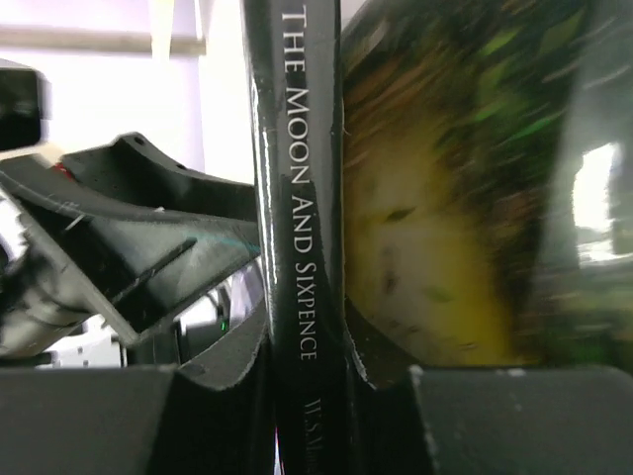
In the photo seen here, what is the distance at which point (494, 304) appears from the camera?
0.301 ft

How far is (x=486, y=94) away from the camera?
8.5 centimetres

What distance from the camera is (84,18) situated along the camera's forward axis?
0.583m

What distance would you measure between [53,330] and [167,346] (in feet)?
0.853

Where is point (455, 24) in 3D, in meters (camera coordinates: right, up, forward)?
(0.033, 0.051, 0.091)

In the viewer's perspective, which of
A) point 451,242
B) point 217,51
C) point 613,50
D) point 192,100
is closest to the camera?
point 613,50

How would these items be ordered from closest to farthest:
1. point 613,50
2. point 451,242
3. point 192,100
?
point 613,50
point 451,242
point 192,100

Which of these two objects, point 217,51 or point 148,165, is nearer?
point 148,165

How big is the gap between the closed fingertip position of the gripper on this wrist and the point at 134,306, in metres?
0.090

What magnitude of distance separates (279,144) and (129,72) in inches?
27.13

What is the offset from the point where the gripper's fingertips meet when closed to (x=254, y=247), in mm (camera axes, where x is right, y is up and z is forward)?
(-25, 17, 24)

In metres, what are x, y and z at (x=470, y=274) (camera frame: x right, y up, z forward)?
(0.039, -0.009, 0.097)

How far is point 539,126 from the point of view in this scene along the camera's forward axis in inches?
2.95

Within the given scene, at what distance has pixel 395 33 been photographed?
11.1cm

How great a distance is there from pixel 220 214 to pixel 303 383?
17.6cm

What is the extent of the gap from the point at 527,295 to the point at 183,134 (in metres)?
0.720

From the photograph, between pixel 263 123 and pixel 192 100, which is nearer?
pixel 263 123

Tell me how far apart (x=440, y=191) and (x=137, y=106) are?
0.687 meters

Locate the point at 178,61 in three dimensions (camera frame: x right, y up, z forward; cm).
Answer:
(-23.3, 30.2, 65.6)

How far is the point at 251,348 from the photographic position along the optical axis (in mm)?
87

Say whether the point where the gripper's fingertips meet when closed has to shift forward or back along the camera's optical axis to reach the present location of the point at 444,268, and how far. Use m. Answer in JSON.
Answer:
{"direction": "back", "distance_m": 0.043}

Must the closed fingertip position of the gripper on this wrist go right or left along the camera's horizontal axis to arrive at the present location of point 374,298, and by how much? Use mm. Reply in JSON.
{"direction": "right", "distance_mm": 24}

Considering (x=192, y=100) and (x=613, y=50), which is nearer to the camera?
(x=613, y=50)

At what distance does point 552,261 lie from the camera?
0.251ft

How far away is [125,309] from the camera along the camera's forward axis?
17.8 cm

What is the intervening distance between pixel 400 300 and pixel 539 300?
0.052 m

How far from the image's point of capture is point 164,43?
45.2 centimetres
